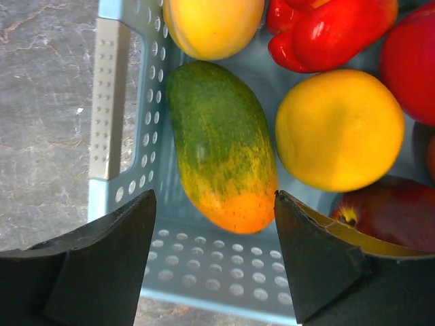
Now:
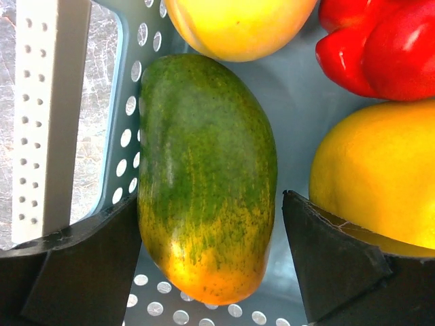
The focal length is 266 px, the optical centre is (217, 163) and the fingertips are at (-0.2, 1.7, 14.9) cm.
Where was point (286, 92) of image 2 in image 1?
[256, 75]
